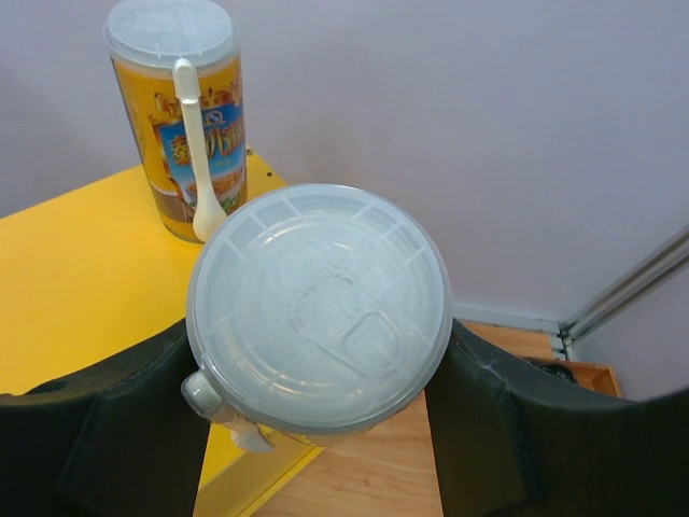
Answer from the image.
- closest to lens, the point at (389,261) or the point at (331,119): the point at (389,261)
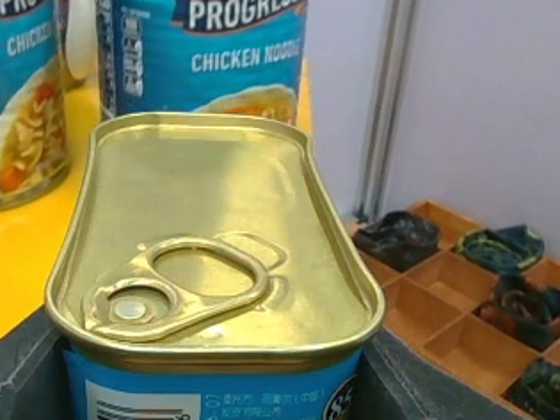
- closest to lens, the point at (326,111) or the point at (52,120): the point at (52,120)
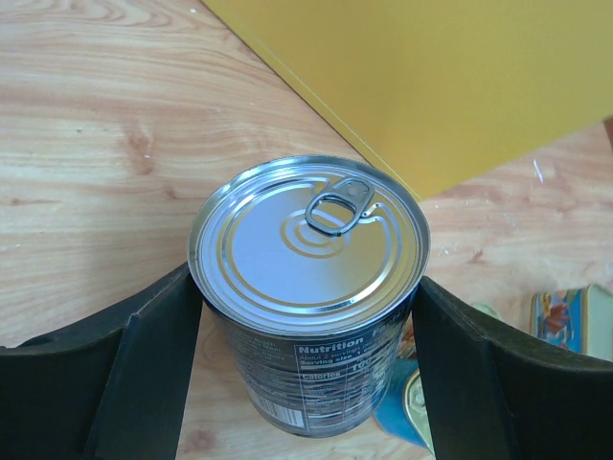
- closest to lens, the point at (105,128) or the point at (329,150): the point at (105,128)
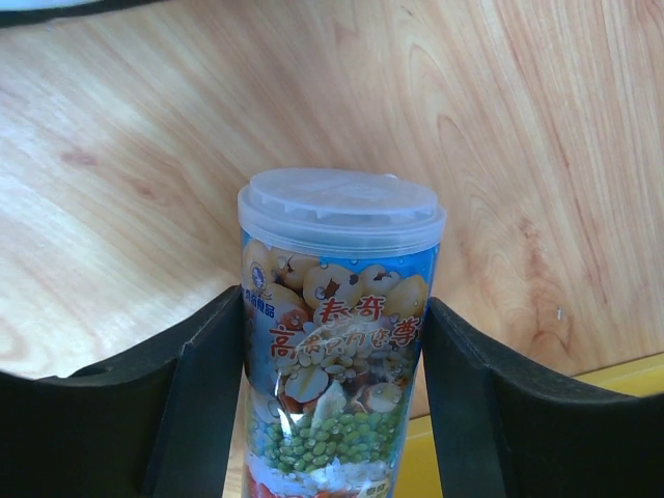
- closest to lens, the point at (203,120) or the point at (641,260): the point at (203,120)
